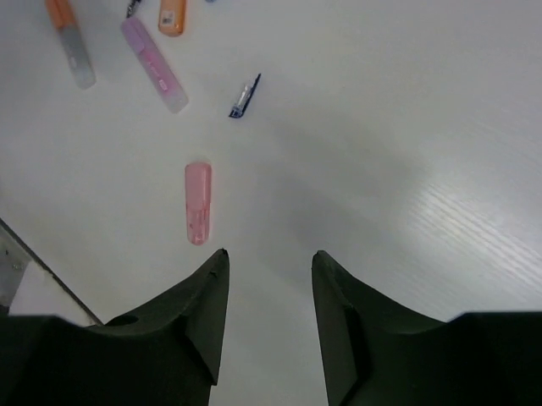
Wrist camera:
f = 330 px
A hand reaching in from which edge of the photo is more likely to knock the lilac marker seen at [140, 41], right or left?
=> left
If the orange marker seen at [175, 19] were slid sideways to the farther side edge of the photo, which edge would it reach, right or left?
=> right
